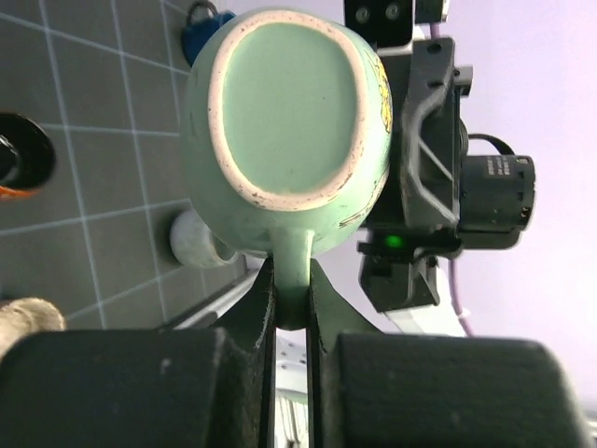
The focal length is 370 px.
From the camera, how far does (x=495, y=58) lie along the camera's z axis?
2.001 ft

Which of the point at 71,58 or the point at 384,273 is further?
the point at 71,58

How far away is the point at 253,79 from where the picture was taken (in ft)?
0.311

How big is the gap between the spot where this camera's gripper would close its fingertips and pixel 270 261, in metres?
0.017

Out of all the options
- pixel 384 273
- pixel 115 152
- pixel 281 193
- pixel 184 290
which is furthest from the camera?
pixel 184 290

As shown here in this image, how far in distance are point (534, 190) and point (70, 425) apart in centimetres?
28.2

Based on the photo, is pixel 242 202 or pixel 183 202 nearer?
pixel 242 202

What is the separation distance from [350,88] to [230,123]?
33 mm

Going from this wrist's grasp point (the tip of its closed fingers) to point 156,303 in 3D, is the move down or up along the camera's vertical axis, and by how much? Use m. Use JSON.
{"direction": "down", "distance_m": 0.098}

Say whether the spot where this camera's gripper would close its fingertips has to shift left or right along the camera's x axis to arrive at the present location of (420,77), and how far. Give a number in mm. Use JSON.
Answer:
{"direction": "right", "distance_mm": 64}

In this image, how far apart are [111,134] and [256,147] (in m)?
0.467

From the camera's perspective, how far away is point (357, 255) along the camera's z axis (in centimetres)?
76.2

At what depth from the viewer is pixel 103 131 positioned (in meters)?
0.472

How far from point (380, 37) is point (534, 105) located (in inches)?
20.19

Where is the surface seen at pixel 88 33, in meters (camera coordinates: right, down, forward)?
(-0.268, -0.245, 0.459)

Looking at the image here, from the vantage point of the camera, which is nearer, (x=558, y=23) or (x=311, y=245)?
(x=311, y=245)

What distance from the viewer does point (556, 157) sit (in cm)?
60.9

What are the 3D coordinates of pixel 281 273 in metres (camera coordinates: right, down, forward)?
(-0.006, 0.014, 0.112)

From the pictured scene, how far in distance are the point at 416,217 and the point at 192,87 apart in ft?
0.378

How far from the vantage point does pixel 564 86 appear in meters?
0.587

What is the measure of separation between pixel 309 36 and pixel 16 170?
37.4 cm

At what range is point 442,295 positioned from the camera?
0.345m

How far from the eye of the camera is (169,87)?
59.4 centimetres

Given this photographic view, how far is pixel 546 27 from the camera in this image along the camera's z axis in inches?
22.86

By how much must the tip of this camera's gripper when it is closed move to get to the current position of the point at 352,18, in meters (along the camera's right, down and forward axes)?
(0.037, -0.149, 0.080)

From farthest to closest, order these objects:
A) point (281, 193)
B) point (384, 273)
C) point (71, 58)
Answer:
point (71, 58)
point (384, 273)
point (281, 193)

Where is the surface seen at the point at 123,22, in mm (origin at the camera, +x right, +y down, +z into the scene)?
(-249, -288, 513)
